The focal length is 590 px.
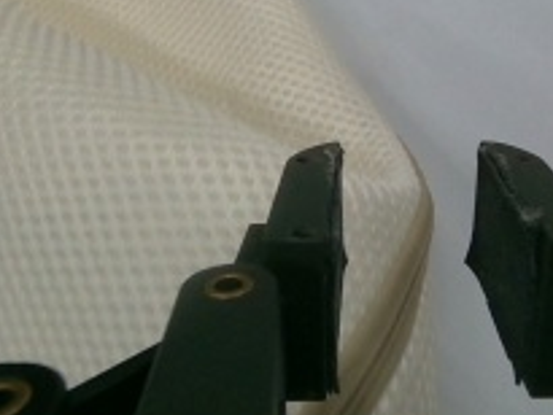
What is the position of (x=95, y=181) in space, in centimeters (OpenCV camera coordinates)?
(-4.4, -0.7, 15.6)

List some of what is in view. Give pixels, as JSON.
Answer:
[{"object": "zip", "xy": [408, 268]}, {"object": "mesh", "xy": [49, 146]}]

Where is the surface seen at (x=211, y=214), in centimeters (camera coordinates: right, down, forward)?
(-1.4, 0.1, 14.2)

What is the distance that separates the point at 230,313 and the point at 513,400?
0.416 feet

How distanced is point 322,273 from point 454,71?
0.17 metres

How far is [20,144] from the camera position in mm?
170

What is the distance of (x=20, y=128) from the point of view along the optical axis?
171 mm

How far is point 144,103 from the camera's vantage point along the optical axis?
170mm

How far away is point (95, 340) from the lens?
15.3cm

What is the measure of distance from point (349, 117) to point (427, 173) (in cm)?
4.2

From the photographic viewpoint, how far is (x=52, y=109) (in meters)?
0.17

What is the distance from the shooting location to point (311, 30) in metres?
0.20

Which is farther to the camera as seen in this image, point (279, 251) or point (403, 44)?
point (403, 44)

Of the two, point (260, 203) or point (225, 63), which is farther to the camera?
point (225, 63)

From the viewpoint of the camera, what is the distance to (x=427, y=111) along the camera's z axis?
0.22 metres

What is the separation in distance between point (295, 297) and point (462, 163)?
144mm

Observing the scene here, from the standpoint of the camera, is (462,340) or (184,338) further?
(462,340)

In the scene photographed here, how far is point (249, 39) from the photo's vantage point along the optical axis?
0.21 metres
